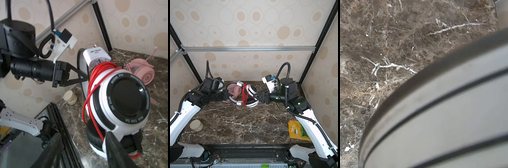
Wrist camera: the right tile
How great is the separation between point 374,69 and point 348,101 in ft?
0.327

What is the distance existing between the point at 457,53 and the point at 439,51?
536mm

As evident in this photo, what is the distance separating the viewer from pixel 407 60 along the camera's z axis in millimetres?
506

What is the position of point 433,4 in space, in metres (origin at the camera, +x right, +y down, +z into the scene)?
(0.025, -0.233, 0.607)

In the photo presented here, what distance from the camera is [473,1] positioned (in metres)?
0.729

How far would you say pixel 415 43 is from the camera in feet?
1.753

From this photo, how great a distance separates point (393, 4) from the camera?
510mm

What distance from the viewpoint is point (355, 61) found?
0.412 m

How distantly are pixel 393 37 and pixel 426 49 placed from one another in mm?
109

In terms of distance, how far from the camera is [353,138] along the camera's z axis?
0.381 metres

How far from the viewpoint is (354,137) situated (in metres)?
0.382

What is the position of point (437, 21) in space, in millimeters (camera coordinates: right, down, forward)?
(35, -179, 602)

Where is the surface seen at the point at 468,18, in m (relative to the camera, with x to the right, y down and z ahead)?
(0.137, -0.208, 0.694)

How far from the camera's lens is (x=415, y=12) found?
554mm

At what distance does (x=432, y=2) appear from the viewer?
0.605m
